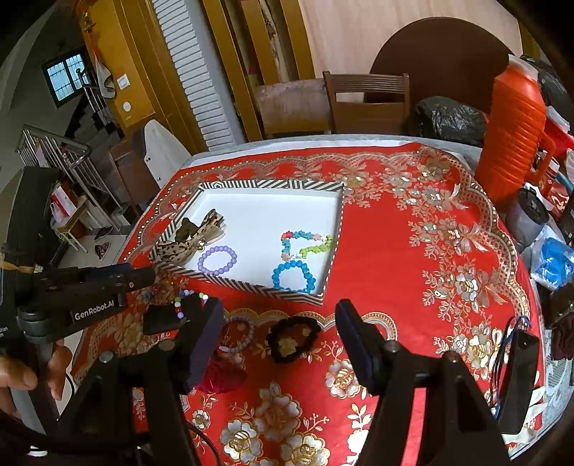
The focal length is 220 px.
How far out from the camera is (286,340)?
0.264 m

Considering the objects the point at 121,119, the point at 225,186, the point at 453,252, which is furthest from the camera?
the point at 121,119

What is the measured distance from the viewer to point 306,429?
0.605ft

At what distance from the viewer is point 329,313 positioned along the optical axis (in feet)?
0.905

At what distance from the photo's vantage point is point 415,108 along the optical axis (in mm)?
614

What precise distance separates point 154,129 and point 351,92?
35.94 inches

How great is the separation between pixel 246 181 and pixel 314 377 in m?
0.388

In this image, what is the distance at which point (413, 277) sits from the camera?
0.904ft

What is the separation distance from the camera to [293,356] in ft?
0.813

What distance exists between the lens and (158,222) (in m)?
0.500

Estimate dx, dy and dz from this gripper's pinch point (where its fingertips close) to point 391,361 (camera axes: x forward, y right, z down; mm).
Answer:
(-61, 43, 9)

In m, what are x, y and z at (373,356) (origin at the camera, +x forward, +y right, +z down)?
(0.074, 0.038, 0.044)

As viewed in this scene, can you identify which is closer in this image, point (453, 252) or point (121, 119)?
point (453, 252)

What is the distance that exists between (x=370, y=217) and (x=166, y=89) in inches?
48.37

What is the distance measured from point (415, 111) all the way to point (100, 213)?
292.3 cm

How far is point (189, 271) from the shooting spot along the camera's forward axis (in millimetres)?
330

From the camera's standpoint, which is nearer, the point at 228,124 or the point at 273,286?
the point at 273,286

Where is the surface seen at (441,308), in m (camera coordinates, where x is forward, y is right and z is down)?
(0.233, 0.227, 0.089)

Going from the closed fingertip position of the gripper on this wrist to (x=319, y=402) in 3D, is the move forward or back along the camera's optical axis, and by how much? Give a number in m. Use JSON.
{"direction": "forward", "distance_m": 0.076}

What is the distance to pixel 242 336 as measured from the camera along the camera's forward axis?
0.919 ft

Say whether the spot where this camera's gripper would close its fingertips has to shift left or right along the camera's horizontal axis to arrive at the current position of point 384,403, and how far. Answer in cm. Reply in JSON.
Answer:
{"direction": "right", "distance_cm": 3.2}

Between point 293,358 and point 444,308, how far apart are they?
0.220m

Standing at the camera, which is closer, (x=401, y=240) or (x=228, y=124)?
(x=401, y=240)

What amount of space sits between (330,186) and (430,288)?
0.825 feet

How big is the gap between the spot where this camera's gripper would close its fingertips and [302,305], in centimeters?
17.1

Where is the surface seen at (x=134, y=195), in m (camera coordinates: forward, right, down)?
(1.088, -0.854, -0.299)

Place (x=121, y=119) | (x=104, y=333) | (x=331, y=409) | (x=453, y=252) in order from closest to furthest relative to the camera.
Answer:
1. (x=331, y=409)
2. (x=453, y=252)
3. (x=104, y=333)
4. (x=121, y=119)
